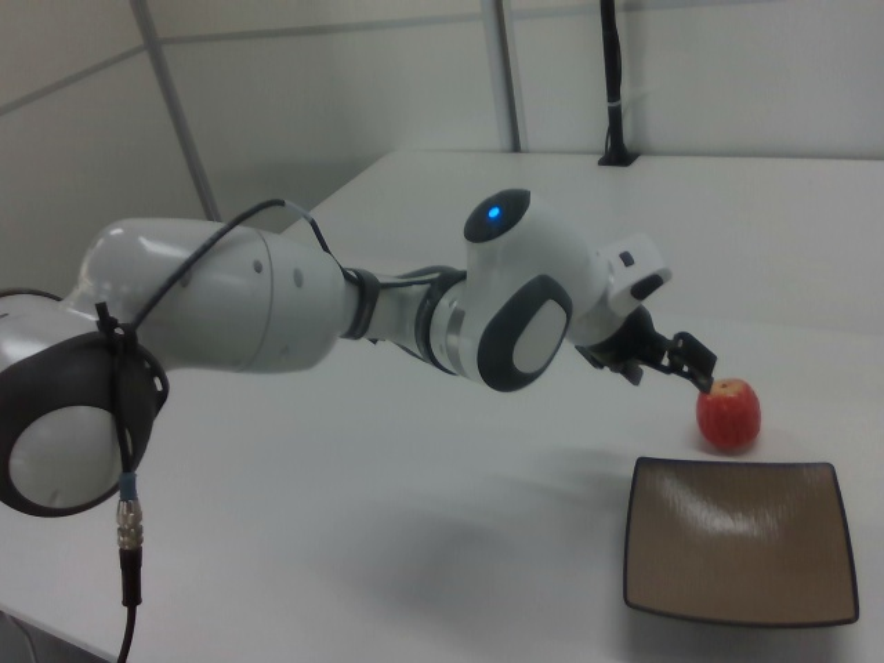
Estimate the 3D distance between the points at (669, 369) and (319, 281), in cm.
44.2
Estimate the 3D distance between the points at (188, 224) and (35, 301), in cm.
12.0
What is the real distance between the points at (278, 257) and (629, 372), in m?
0.523
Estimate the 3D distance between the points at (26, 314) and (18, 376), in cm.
8.3
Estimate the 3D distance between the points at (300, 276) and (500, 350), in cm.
21.1
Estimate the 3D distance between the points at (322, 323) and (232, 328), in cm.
6.7
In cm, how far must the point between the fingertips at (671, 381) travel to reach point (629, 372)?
5.0
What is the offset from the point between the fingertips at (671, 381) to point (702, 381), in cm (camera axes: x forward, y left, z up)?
-5.6, -1.8, 0.3
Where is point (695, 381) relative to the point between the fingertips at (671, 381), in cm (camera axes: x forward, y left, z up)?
-5.8, -1.0, 0.3
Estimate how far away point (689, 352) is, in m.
0.863
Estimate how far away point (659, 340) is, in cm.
88.3
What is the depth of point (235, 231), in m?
0.604
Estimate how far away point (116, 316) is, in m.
0.546
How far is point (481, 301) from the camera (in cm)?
74.5
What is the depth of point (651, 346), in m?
0.873
